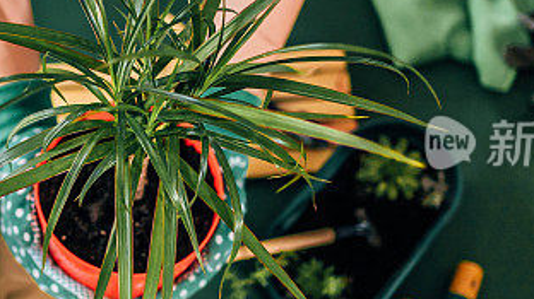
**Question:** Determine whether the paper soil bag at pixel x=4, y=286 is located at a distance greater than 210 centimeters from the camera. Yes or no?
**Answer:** no

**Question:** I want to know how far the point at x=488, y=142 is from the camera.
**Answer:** 102.1 centimeters

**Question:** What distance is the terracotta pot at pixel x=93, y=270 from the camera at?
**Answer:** 74.3 centimeters

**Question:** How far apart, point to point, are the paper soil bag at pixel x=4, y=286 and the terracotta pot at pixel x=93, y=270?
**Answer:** 17.6 centimeters

